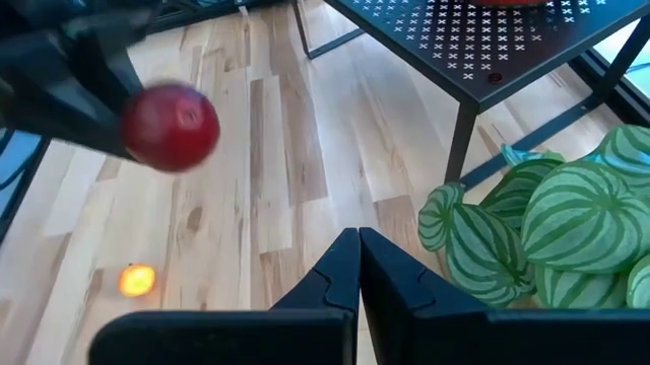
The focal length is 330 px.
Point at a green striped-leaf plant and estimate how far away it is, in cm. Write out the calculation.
Pixel: (585, 227)
Edge pixels: (581, 272), (593, 162)
Apparent size = √((593 − 581)² + (272 − 162)²) = 111 px
Actual size ≈ 5.7 cm
Depth = focal length × actual size ÷ apparent size = 330 × 5.7 ÷ 111 = 16.9 cm
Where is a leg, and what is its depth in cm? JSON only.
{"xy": [312, 54], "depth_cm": 50.4}
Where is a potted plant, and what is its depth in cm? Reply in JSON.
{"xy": [549, 242], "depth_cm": 17.5}
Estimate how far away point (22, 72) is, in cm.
14.5
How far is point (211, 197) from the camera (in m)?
0.38
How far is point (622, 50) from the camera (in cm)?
31.9
